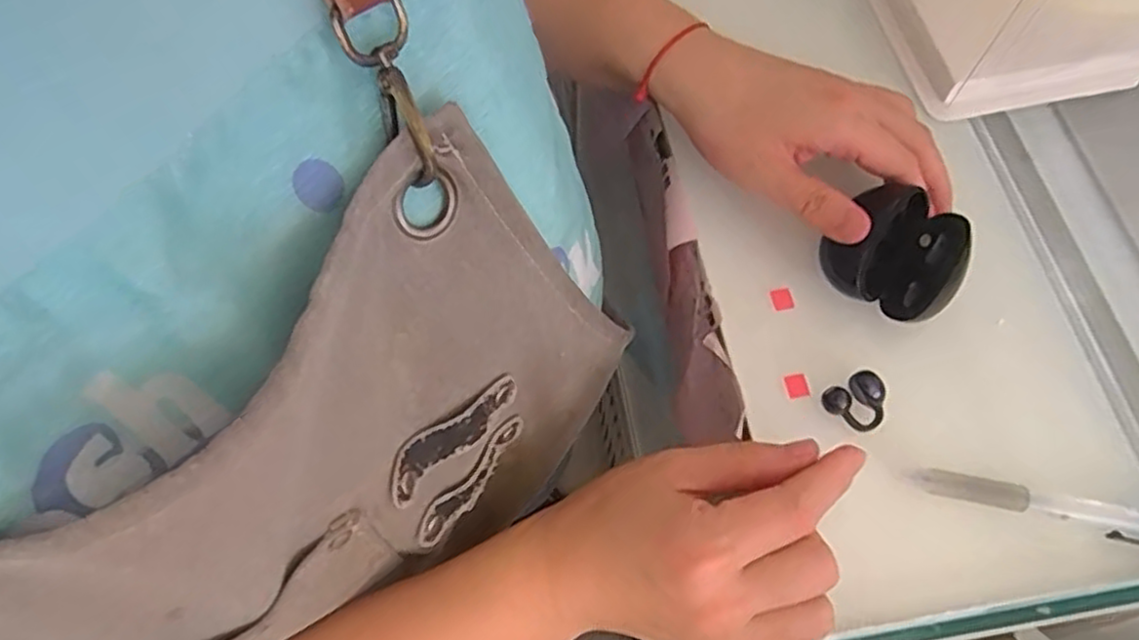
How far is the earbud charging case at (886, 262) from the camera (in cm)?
34.2
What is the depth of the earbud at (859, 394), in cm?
32.7
